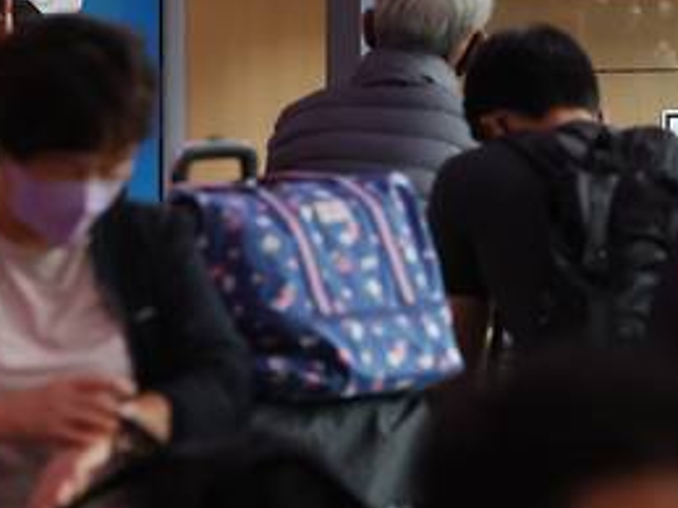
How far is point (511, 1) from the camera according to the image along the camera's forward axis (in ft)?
46.5

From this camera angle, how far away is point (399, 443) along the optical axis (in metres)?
7.08

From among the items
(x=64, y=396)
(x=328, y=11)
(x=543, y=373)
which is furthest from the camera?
(x=328, y=11)

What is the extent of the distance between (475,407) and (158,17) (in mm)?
10784

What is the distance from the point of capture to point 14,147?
6101mm

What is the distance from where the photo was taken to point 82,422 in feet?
19.2

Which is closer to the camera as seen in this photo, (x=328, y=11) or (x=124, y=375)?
(x=124, y=375)

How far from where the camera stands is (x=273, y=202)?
276 inches

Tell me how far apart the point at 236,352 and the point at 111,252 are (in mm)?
256

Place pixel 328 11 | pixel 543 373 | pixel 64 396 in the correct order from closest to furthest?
1. pixel 543 373
2. pixel 64 396
3. pixel 328 11

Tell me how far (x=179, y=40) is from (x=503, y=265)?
18.8ft

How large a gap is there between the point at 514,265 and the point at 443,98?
1.00 m

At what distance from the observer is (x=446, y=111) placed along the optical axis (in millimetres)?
9322

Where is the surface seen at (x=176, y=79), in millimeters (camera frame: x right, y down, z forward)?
(-464, -498, 14029)

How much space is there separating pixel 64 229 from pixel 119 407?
0.26 m

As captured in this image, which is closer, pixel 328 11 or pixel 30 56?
pixel 30 56

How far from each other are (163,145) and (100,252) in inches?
308

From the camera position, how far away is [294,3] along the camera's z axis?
46.4 ft

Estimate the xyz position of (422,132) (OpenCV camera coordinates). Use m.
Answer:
(0.16, -0.23, 9.18)

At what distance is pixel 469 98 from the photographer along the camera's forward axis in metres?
9.03

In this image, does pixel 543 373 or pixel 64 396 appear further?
pixel 64 396

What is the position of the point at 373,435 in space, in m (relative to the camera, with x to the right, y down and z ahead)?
(0.05, 0.26, 7.05)

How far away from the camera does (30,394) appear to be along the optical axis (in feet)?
19.3
